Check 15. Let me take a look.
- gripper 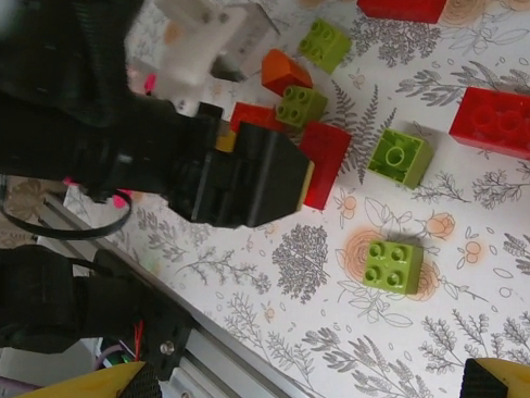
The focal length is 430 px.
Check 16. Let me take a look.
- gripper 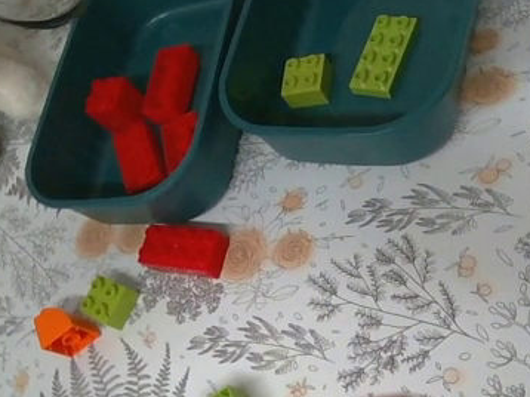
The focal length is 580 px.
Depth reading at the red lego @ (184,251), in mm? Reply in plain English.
The depth is 419 mm.
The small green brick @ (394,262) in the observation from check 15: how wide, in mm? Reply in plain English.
It's about 37 mm across.
